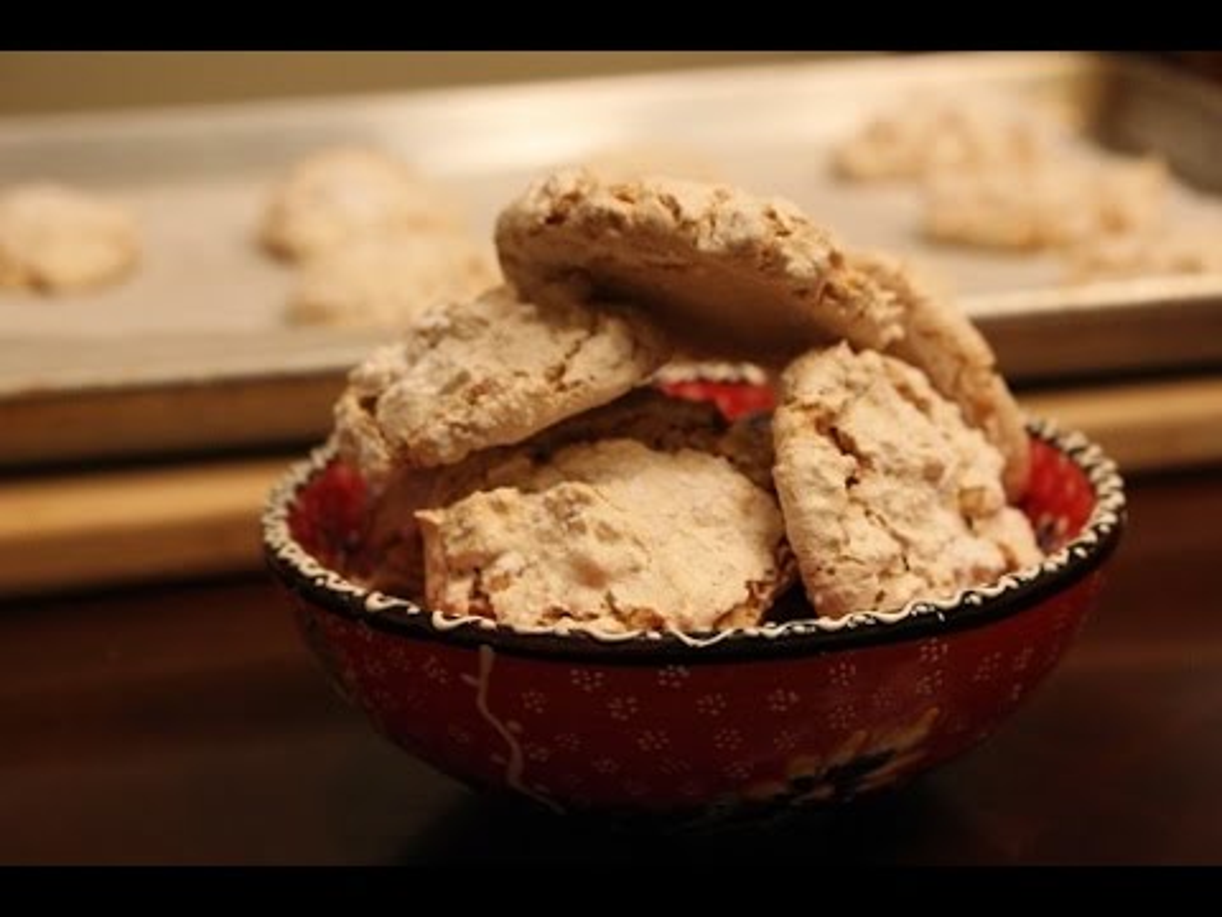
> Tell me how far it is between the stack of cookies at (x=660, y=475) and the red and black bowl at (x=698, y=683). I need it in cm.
5 cm
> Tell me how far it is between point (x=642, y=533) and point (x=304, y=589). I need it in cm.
6 cm
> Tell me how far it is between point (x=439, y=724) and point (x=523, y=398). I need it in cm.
6 cm
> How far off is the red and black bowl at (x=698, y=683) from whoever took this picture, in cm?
51 cm
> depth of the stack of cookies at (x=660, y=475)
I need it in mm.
545 mm
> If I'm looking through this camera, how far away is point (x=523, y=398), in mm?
533 mm
